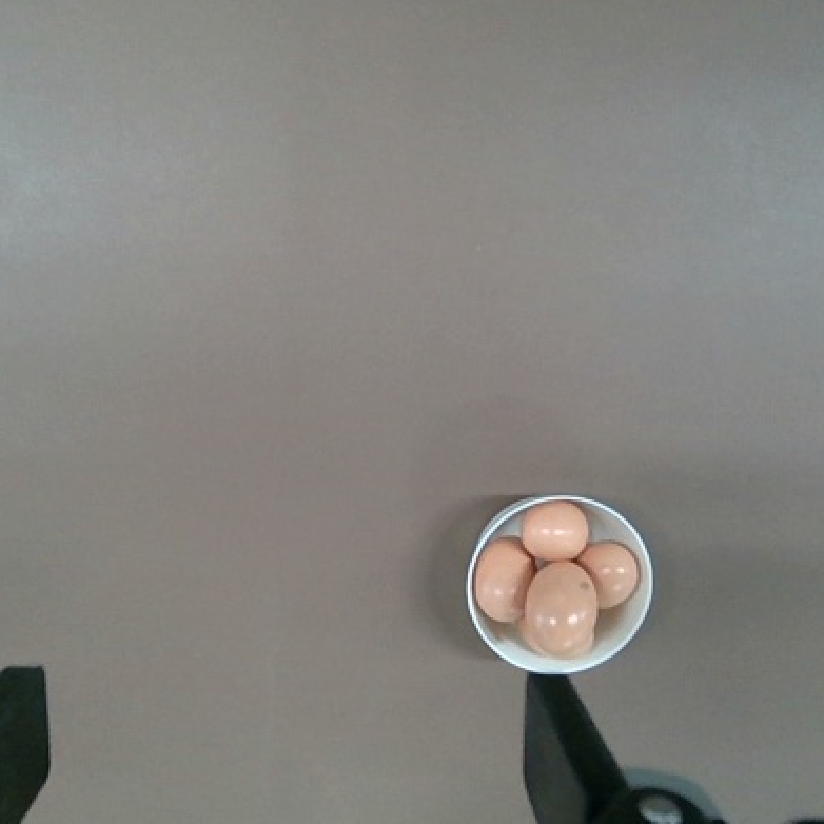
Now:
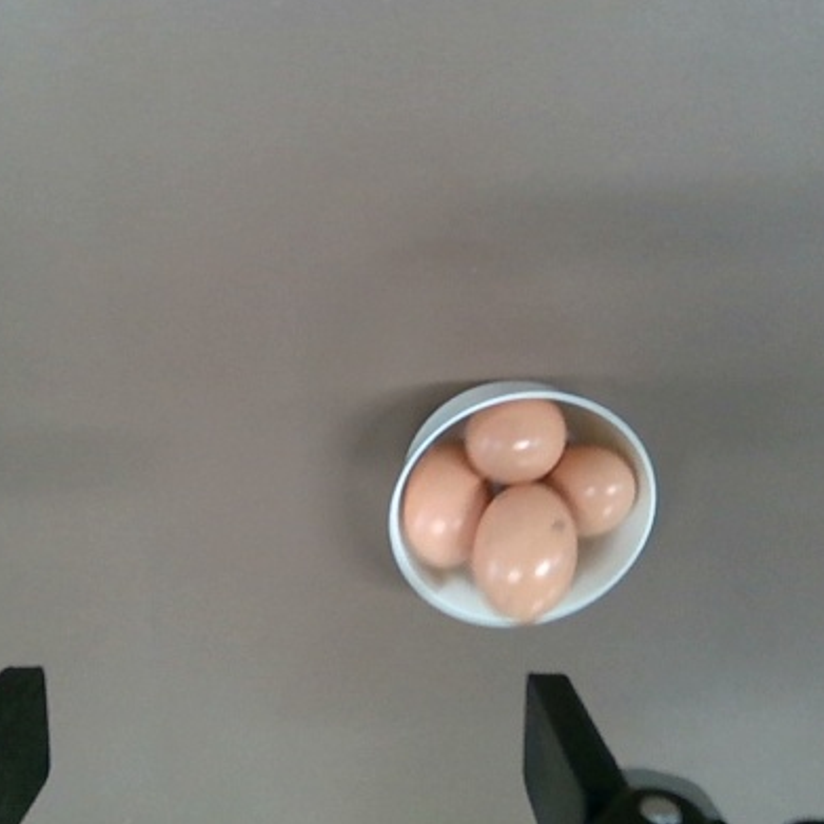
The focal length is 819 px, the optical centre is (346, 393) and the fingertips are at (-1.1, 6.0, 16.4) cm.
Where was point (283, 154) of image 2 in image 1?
[405, 339]
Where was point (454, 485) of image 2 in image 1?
[511, 562]
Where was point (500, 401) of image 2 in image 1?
[546, 500]
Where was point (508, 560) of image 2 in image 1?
[548, 611]
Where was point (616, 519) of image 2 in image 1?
[625, 594]
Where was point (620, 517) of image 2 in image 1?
[628, 592]
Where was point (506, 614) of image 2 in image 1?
[546, 651]
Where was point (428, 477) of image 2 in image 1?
[493, 557]
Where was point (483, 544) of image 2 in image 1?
[531, 603]
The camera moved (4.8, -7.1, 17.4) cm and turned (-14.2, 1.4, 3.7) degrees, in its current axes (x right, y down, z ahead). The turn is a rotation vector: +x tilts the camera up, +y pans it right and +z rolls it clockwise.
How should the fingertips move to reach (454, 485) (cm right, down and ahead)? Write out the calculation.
Same point in image 1: (511, 562)
Lens distortion: small
Corrected for the turn = (511, 562) rotated by (14.2, -1.4, -3.7) degrees = (491, 346)
Shift in y = 346 - 485 = -139 px
Pixels from centre = 346 - 393 = -47 px
Depth = (focal length * move down - pixels from centre * move ahead) / shift = (819 * (-7.1) - (-47) * 17.4) / (-139) = (-5814.9 - (-817.8)) / (-139) = -4997.1 / (-139) = 36.0 cm
Right of the camera = (x - centre x) * depth / focal length = (454 - 346) * 36.0 / 819 = 4.7 cm
Down from the camera = (y - centre y) * depth / focal length = (485 - 393) * 36.0 / 819 = 4.0 cm
From the fingertips = (right, down, depth) - fingertips = (4.7, 4.0, 36.0) - (-1.1, 6.0, 16.4) = (5.8, -2.0, 19.6) cm
Would the fingertips close on that exact spot? no
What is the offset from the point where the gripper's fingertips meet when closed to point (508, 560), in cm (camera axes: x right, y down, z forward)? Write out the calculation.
Same point in image 1: (548, 611)
Lens distortion: small
Corrected for the turn = (548, 611) rotated by (14.2, -1.4, -3.7) degrees = (527, 390)
Shift in y = 390 - 560 = -170 px
Pixels from centre = 390 - 393 = -3 px
Depth = (focal length * move down - pixels from centre * move ahead) / shift = (819 * (-7.1) - (-3) * 17.4) / (-170) = (-5814.9 - (-52.2)) / (-170) = -5762.7 / (-170) = 33.9 cm
Right of the camera = (x - centre x) * depth / focal length = (508 - 346) * 33.9 / 819 = 6.7 cm
Down from the camera = (y - centre y) * depth / focal length = (560 - 393) * 33.9 / 819 = 6.9 cm
From the fingertips = (right, down, depth) - fingertips = (6.7, 6.9, 33.9) - (-1.1, 6.0, 16.4) = (7.8, 0.9, 17.5) cm
Would the fingertips close on that exact spot? no
